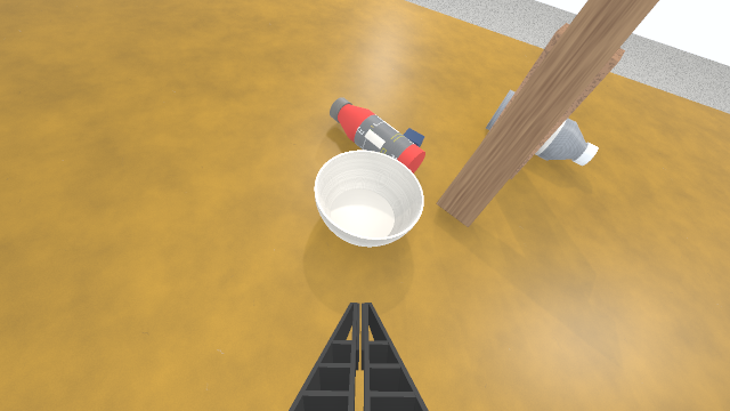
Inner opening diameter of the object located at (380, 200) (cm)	10
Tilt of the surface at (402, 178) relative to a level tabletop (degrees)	76
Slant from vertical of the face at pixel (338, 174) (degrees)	20
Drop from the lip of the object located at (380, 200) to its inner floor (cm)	4
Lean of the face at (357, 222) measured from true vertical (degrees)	90
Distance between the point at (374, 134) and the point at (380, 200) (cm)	8
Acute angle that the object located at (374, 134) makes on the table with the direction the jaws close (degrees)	43
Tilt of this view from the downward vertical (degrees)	36
